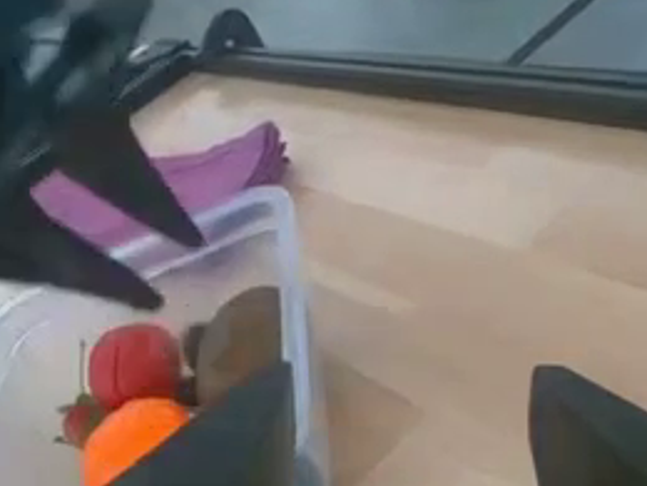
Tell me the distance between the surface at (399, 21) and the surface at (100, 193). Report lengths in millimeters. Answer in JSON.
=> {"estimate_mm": 2845}
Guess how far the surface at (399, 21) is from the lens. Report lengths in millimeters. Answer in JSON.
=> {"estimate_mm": 3056}
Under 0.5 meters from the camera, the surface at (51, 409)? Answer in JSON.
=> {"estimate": true}
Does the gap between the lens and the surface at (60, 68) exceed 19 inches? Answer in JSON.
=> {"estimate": false}
